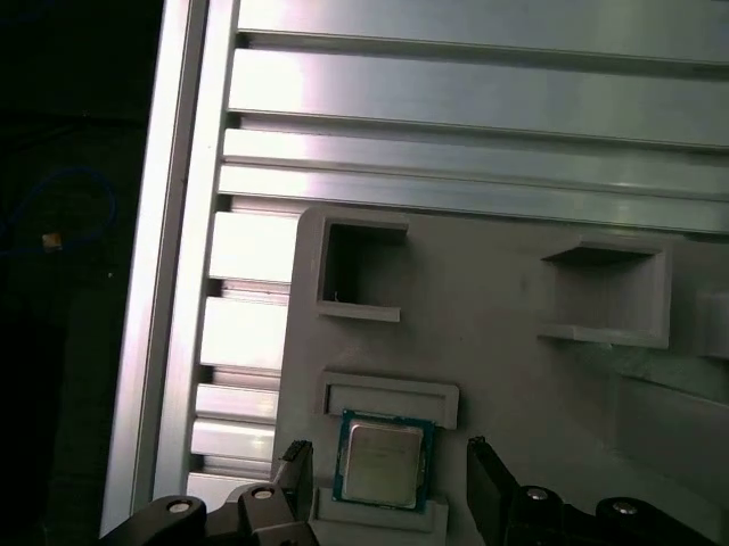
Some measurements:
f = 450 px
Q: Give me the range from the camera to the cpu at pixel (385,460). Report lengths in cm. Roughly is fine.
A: 18 centimetres
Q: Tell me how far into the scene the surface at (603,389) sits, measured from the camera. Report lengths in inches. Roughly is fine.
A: 8 inches
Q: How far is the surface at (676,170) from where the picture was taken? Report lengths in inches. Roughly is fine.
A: 8 inches
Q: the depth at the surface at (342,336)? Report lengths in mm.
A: 197 millimetres
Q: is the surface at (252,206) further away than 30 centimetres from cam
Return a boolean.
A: False
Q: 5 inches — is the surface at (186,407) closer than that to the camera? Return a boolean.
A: False
